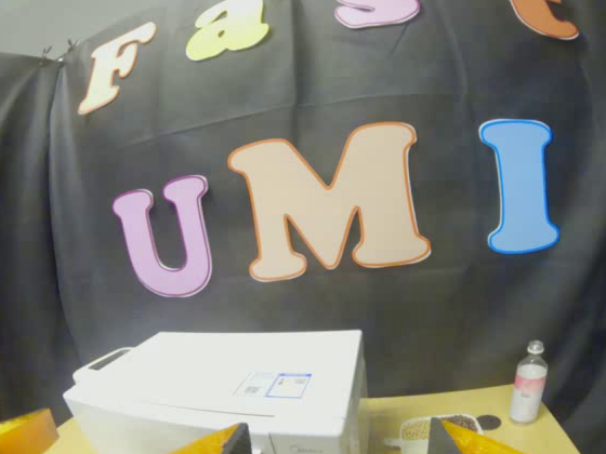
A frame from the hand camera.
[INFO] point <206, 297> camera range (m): 0.716
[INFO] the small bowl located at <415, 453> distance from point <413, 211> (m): 0.490
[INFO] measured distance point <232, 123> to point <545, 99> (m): 0.646
